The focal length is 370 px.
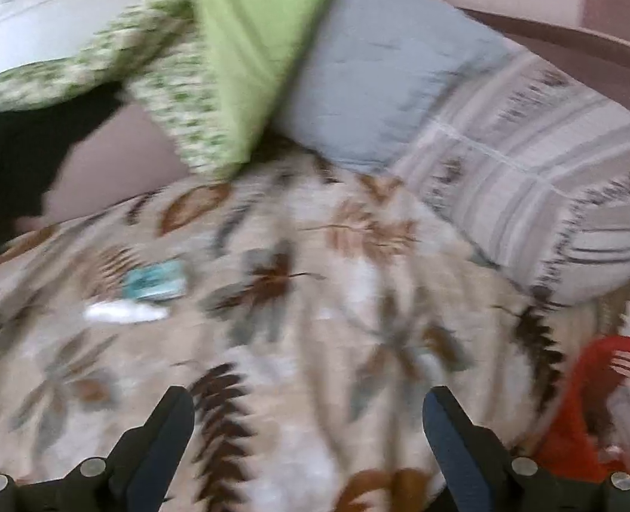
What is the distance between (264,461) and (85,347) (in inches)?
9.91

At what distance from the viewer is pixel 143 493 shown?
0.07 meters

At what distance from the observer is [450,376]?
0.30m

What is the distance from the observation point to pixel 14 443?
239mm

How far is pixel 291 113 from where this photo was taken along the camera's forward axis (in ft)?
2.15

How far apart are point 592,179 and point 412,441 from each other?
13.67 inches

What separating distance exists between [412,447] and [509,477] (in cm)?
21.8

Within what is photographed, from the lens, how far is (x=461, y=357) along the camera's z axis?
320 millimetres

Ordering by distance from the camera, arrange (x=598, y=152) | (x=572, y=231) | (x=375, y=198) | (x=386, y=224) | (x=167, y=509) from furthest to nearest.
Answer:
1. (x=375, y=198)
2. (x=386, y=224)
3. (x=598, y=152)
4. (x=572, y=231)
5. (x=167, y=509)

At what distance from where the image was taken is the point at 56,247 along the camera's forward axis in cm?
51.4

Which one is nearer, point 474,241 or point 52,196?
point 474,241

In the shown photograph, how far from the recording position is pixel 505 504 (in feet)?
0.18

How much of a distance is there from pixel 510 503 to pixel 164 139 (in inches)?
29.07

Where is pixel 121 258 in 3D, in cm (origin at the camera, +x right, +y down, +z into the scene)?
(-27.9, -0.2, 48.0)

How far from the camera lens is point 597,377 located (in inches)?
12.91

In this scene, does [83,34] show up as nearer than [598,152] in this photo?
No

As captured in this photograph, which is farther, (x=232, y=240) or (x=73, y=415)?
(x=232, y=240)

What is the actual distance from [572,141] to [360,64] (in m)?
0.36

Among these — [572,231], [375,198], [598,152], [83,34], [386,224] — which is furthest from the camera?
[83,34]

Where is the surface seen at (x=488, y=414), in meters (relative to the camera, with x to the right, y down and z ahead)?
(0.158, 0.140, 0.284)

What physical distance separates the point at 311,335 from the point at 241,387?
85 millimetres

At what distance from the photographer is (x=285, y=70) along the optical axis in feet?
1.84

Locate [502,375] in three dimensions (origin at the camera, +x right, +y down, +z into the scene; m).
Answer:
(0.183, 0.111, 0.309)
